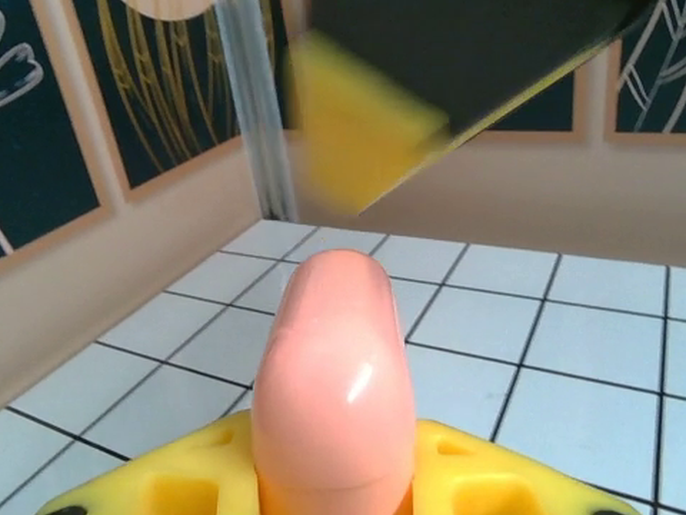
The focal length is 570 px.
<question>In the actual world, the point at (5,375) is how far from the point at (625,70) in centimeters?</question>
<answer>Somewhere around 67.0 cm.</answer>
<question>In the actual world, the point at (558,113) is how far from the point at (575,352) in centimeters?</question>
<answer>Somewhere around 28.0 cm.</answer>
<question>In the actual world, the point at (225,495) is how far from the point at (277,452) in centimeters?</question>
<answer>Somewhere around 0.8 cm.</answer>
